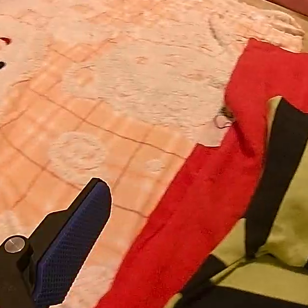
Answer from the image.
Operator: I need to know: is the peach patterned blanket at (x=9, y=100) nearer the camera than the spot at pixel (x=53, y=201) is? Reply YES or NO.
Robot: NO
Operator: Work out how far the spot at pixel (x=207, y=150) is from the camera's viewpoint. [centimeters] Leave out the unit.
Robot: 29.9
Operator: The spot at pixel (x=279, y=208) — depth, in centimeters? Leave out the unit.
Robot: 21.6
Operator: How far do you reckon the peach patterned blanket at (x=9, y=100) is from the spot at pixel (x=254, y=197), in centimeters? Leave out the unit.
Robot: 30.0
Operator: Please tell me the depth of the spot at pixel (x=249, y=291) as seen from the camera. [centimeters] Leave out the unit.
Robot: 19.3
